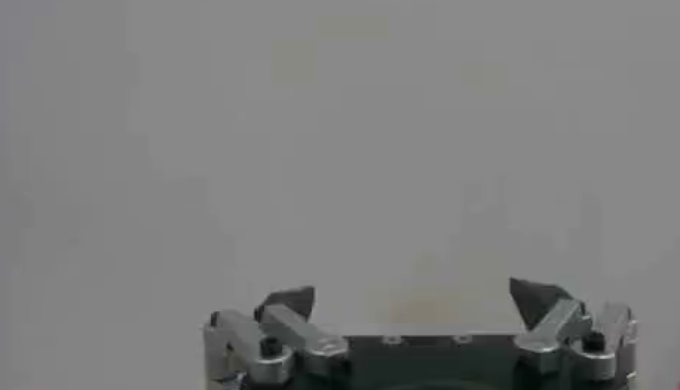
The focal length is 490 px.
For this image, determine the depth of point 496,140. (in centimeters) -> That's 58.7 centimeters.
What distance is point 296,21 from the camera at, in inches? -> Its depth is about 23.6 inches.
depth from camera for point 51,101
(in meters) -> It's about 0.612 meters away.
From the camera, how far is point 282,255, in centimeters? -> Depth: 59.5 centimeters.
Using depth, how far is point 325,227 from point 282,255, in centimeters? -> Just about 6.1 centimeters.
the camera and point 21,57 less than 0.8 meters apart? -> Yep
